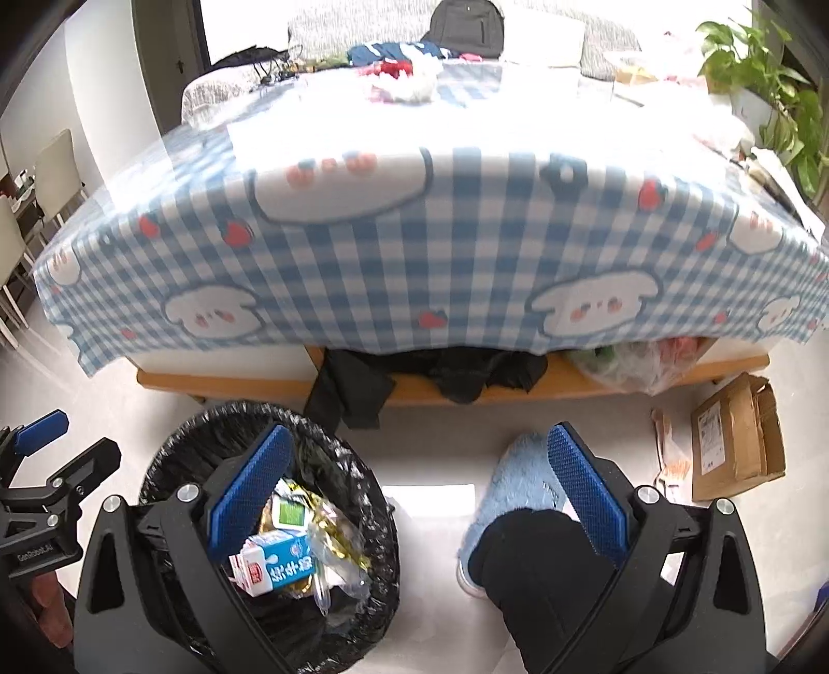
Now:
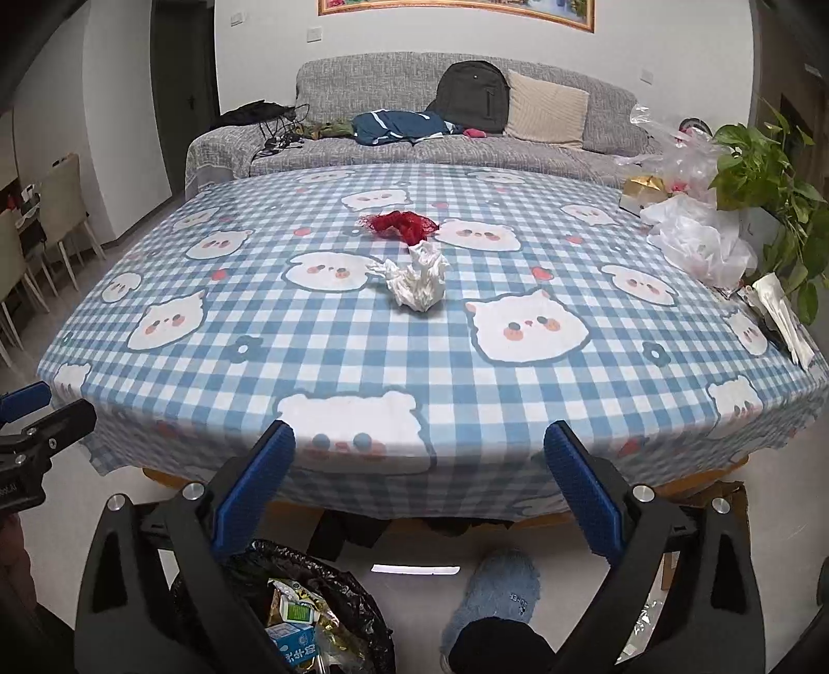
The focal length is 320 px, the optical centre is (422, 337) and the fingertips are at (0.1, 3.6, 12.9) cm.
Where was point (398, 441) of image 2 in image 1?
[389, 149]
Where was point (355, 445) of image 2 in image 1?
[343, 158]
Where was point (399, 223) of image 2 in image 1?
[393, 69]
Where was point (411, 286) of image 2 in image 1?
[404, 85]
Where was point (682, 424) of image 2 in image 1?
[700, 193]
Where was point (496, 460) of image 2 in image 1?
[499, 170]
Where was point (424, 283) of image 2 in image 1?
[417, 82]
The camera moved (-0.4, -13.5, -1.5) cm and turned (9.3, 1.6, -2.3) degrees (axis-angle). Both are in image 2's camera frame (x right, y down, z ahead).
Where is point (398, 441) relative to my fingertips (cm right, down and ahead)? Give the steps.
Same point in image 1: (389, 149)
Lens distortion: too large to triangulate
Estimated depth: about 17.7 cm
Right of the camera: about -1.4 cm
Down from the camera: about 6.0 cm
From the fingertips = (right, down, depth) - fingertips = (-1.4, 6.0, 17.7) - (0.1, 3.6, 12.9) = (-1.5, 2.4, 4.8) cm
Between the fingers? no
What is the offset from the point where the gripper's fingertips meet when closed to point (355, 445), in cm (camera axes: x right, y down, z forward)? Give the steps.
Same point in image 1: (343, 158)
Lens distortion: too large to triangulate
Estimated depth: about 17.6 cm
Right of the camera: about -3.9 cm
Down from the camera: about 6.3 cm
From the fingertips = (right, down, depth) - fingertips = (-3.9, 6.3, 17.6) - (0.1, 3.6, 12.9) = (-4.0, 2.7, 4.7) cm
Between the fingers? no
